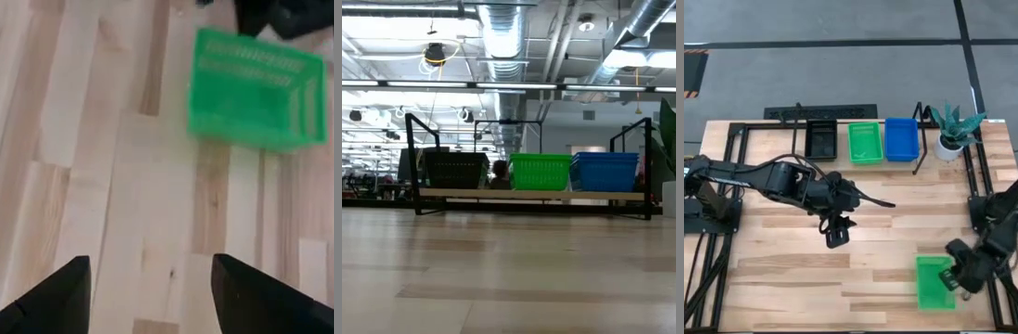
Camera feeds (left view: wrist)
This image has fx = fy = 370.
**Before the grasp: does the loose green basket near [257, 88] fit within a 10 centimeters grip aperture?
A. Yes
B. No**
B. No

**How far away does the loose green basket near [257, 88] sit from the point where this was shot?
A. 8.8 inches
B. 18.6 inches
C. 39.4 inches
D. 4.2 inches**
B. 18.6 inches

